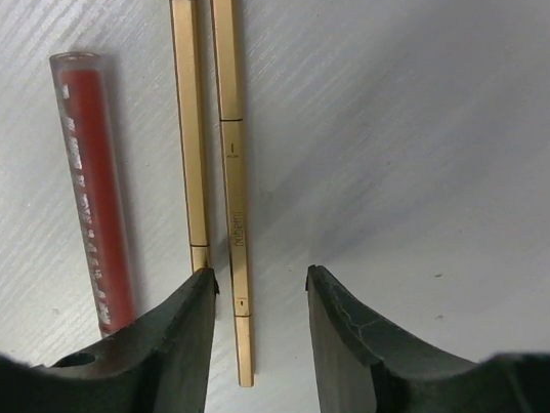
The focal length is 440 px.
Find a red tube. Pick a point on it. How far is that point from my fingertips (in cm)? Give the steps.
Where the fingertips would meet: at (260, 274), depth ≈ 15.0 cm
Red tube: at (76, 69), depth ≈ 11.4 cm
Ahead = object depth - fingertip depth = 11.4 - 15.0 = -3.6 cm
Right of the fingertips ≈ -4.7 cm
Down from the fingertips ≈ -5.7 cm
Distance = √(ahead² + right² + down²) = √((-3.6)² + (-4.7)² + (-5.7)²) = 8.2 cm
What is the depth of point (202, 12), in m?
0.113
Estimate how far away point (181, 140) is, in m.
0.130
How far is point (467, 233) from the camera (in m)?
0.150
